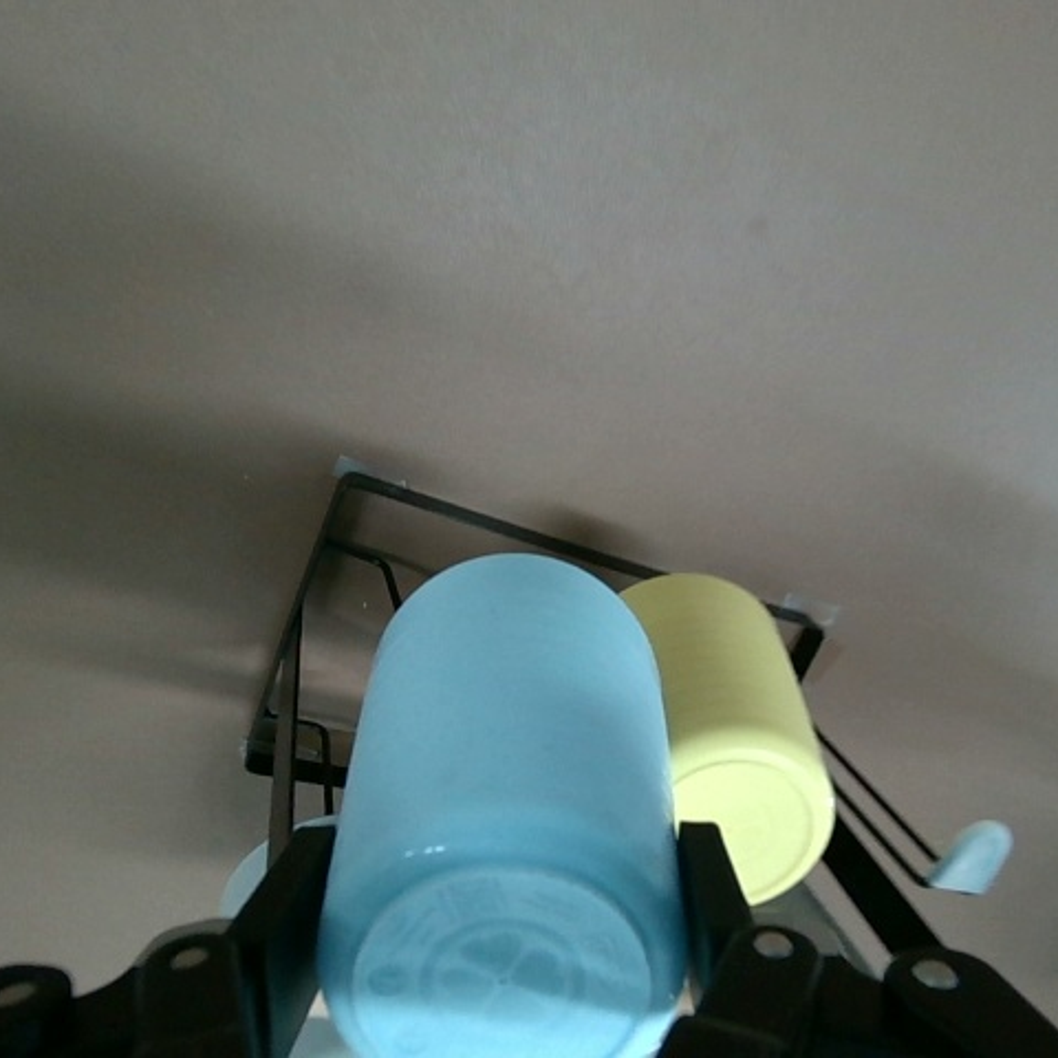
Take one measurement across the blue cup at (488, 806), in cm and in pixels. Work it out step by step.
True size ~ 5.3 cm
Edge pixels: (344, 806), (671, 806)
Size in the image = 671 - 344 = 327 px
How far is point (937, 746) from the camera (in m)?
0.470
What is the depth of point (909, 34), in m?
0.315
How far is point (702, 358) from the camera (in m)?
0.344
